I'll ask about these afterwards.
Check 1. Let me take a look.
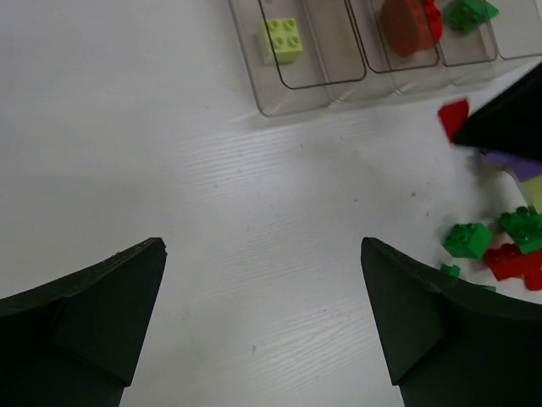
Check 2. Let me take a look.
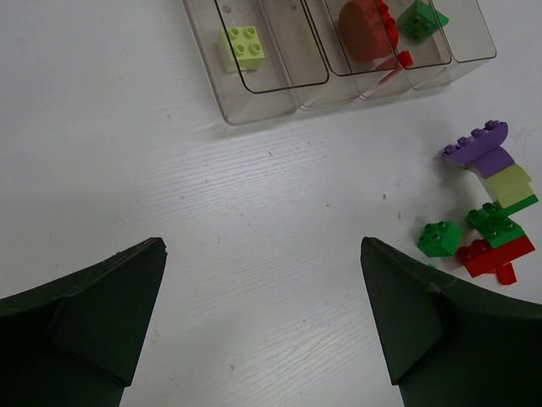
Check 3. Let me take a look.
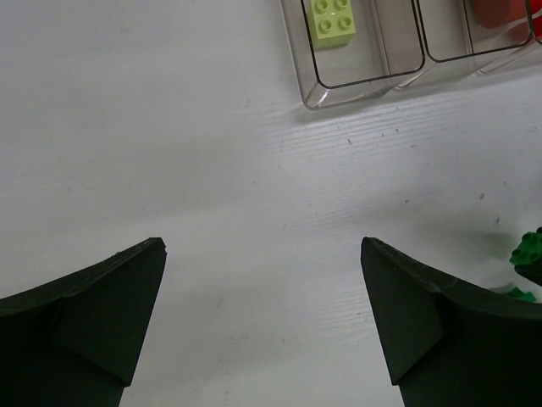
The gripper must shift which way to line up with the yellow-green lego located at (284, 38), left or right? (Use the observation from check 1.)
right
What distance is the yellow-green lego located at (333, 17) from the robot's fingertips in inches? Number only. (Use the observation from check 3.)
8.2
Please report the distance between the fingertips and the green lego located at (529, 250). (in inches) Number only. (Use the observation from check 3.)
9.8
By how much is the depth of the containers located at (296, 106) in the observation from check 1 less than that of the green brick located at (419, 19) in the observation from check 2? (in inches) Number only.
3.2
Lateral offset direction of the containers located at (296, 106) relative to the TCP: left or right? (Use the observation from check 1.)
right
